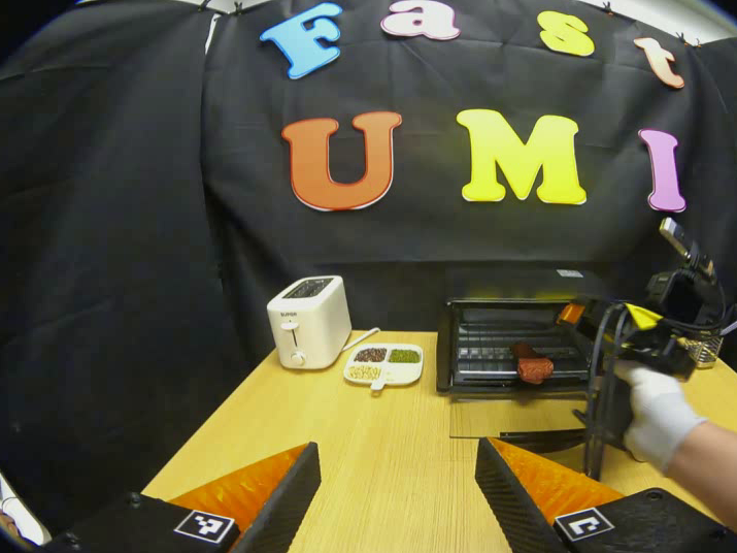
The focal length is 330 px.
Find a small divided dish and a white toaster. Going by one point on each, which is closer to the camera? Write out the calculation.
Small divided dish: pixel (383, 363), depth ~ 64.8 cm
White toaster: pixel (309, 306), depth ~ 58.4 cm
Comparison: 58.4 < 64.8
Closer: white toaster
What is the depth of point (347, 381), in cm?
60.8
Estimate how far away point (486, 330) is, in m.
0.686
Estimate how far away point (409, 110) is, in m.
0.664
